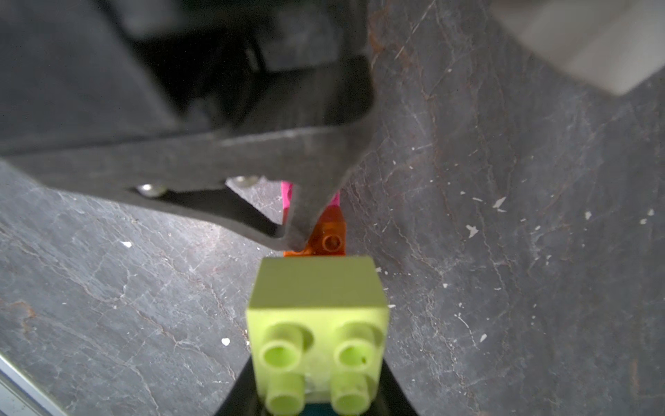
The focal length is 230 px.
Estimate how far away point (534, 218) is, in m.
0.168
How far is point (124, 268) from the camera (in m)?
0.154
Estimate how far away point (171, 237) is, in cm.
14.9
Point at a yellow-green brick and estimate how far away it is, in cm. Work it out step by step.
Position in the image: (317, 309)
Opposite edges: (249, 337), (386, 334)
Apparent span = sqrt((386 - 249)**2 + (337 - 334)**2) = 137 px
True span ~ 3.6 cm
Distance = focal length * true span / apparent span = 230 * 3.6 / 137 = 6.0 cm
